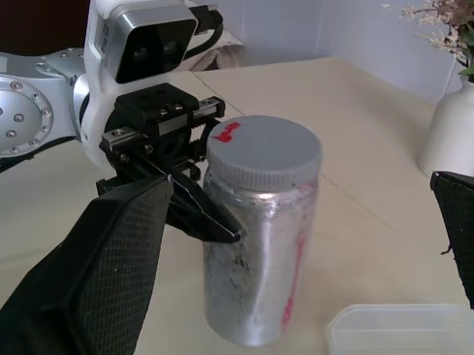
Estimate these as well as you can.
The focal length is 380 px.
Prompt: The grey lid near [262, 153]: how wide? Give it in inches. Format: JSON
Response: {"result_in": 2.2}

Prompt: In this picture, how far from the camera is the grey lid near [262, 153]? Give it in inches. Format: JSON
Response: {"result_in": 7.3}

